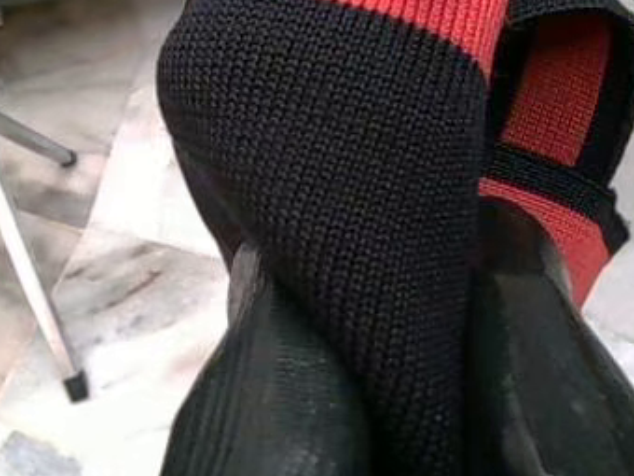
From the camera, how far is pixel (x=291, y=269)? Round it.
0.06 m
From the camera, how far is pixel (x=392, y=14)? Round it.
0.07 m
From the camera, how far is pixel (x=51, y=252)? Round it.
1.07 m
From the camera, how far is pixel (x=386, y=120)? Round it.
0.07 m
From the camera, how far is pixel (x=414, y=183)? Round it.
0.07 m
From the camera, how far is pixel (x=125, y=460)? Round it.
0.87 m
